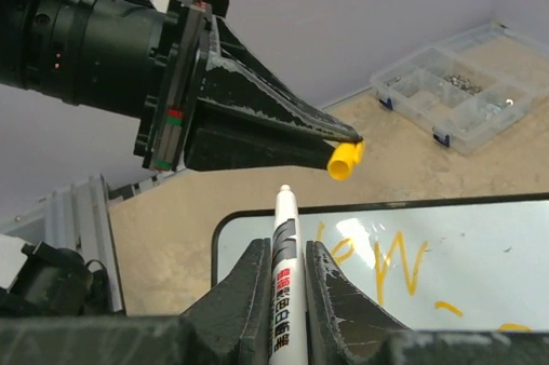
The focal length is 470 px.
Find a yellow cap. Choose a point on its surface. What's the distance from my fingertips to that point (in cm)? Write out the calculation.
Where the fingertips would meet: pixel (291, 255), depth ≈ 14.8 cm
Yellow cap: pixel (350, 151), depth ≈ 22.2 cm
Ahead = object depth - fingertip depth = 22.2 - 14.8 = 7.4 cm
Right of the fingertips ≈ 2.7 cm
Down from the fingertips ≈ -3.6 cm
Straight-line distance = √(ahead² + right² + down²) = √(7.4² + 2.7² + (-3.6)²) = 8.7 cm
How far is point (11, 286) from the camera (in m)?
0.406
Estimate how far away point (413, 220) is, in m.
0.341
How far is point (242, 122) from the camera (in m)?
0.219
